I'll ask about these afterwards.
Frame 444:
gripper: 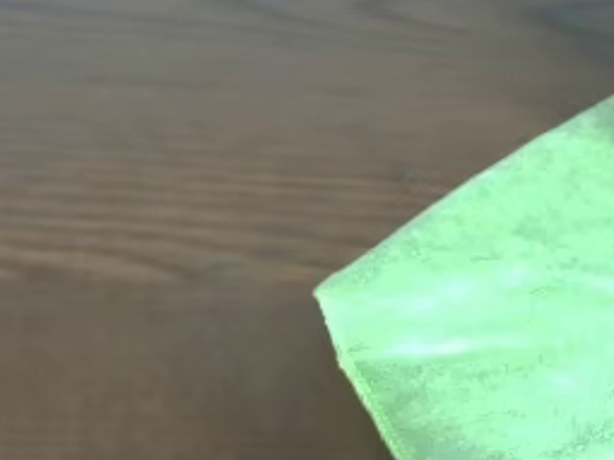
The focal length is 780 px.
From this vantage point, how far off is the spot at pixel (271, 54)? About 465 mm
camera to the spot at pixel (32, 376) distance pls About 285 mm
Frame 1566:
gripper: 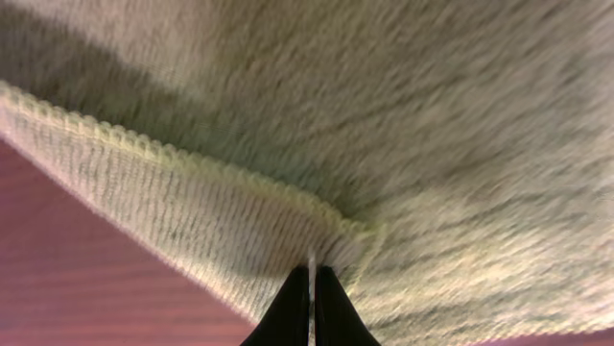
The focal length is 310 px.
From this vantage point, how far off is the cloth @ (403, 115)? About 72 mm
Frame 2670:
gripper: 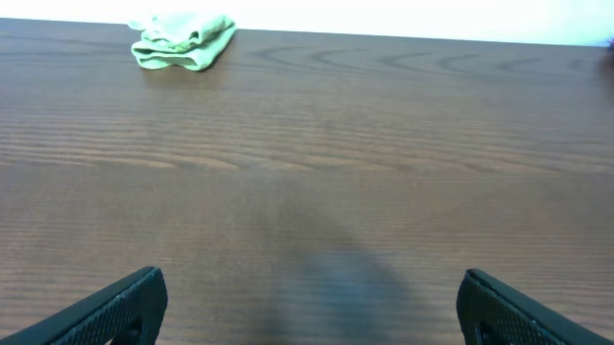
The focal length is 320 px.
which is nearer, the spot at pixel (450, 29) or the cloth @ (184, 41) The cloth @ (184, 41)
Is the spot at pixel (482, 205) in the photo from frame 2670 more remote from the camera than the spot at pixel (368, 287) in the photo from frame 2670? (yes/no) Yes
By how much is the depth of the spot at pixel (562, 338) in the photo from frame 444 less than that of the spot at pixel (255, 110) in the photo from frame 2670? 96 mm
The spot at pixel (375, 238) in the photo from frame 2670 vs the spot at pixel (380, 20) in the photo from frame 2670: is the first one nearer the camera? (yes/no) Yes
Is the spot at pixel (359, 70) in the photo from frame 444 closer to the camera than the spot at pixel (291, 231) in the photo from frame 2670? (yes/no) No
